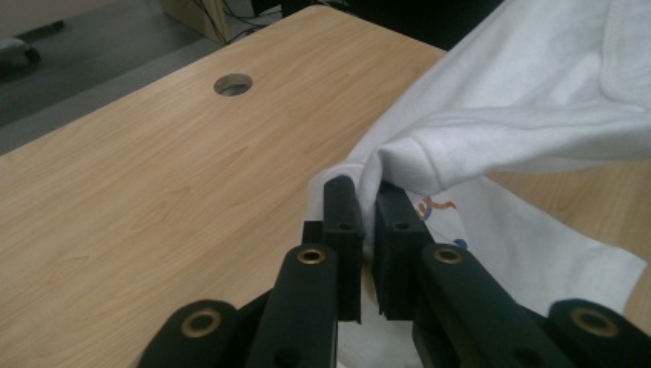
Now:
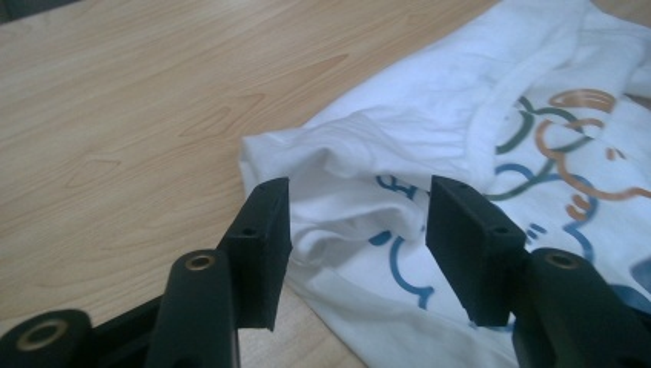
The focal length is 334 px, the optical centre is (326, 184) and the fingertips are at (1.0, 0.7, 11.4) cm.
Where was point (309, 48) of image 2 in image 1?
[219, 147]
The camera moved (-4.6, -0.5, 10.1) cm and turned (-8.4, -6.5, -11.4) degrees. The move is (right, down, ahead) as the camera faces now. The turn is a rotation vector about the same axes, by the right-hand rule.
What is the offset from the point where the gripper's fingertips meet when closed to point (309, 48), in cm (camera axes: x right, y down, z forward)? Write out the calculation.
In image 1: (219, 147)
Lens distortion: small
Corrected for the turn = (219, 147) rotated by (8.4, 6.5, 11.4) degrees = (271, 81)
Disparity in x = 271 - 309 = -38 px
Pixels from centre = 271 - 326 = -55 px
Depth = (focal length * move right - pixels from centre * move ahead) / disparity = (334 * (-4.6) - (-55) * 10.1) / (-38) = (-1536.4 - (-555.5)) / (-38) = -980.9 / (-38) = 25.8 cm
Right of the camera = (x - centre x) * depth / focal length = (309 - 326) * 25.8 / 334 = -1.3 cm
Down from the camera = (y - centre y) * depth / focal length = (48 - 184) * 25.8 / 334 = -10.5 cm
Offset = (right, down, depth) - fingertips = (-1.3, -10.5, 25.8) - (1.0, 0.7, 11.4) = (-2.3, -11.2, 14.4) cm
Would the fingertips close on that exact spot? no
